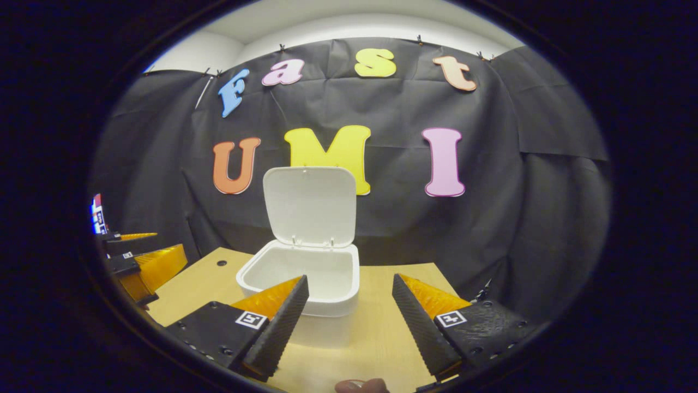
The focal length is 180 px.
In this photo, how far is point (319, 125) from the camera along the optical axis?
62.0cm

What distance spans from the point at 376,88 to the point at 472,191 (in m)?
0.625

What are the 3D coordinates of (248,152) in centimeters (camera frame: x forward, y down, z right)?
(66.3, -25.5, -46.1)

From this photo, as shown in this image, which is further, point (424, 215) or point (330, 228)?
point (424, 215)

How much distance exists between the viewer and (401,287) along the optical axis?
0.118 m

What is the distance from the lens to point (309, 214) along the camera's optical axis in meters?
0.346

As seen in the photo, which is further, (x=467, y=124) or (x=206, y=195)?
(x=206, y=195)

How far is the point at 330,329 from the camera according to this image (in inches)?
8.49

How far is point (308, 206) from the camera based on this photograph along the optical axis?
0.341 m

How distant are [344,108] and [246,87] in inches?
24.80

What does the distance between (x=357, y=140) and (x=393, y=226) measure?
1.295ft

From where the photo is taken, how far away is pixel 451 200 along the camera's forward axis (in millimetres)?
595

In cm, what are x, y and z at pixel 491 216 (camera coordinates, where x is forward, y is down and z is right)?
(56.9, 7.0, 61.2)

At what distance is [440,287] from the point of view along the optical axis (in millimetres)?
519

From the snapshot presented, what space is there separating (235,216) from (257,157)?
0.340 m

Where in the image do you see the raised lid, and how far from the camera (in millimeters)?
[310,204], 340 millimeters

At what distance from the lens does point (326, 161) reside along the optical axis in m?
0.634
